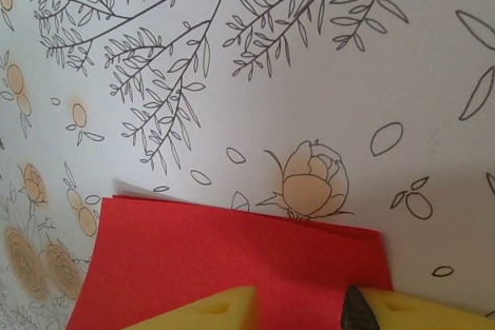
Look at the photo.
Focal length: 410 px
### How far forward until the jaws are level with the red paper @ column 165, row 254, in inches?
1.2

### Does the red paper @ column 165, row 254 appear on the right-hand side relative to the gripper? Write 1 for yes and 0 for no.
0

